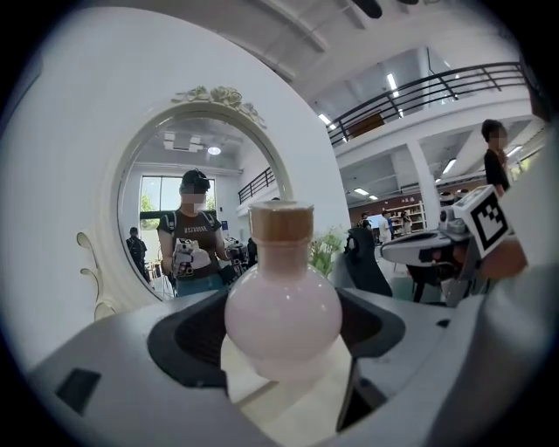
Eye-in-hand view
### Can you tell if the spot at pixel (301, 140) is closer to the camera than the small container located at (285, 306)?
No.

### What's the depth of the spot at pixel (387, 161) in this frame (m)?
It's roughly 2.659 meters from the lens.

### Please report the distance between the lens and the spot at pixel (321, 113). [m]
It's 3.835 meters away.

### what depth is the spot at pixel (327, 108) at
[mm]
Around 3608 millimeters.

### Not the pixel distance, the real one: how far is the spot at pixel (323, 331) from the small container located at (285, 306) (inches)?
Looks like 1.2 inches.

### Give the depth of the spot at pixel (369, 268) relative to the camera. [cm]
Its depth is about 66.2 centimeters.

